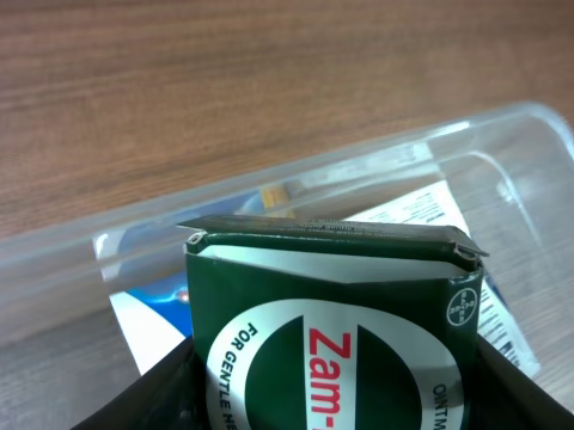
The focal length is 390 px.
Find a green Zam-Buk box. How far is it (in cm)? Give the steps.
Location: (335, 302)
Edge pixels: (193, 323), (476, 323)
Apparent size = 476 - 193 = 283 px
True size ≈ 5.3 cm
Depth = focal length · true size / apparent size = 390 · 5.3 / 283 = 7.3 cm
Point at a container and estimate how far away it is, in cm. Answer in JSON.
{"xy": [43, 363], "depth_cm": 15.9}
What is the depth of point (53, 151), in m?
0.18
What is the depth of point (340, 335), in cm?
7.0
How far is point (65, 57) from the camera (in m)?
0.20
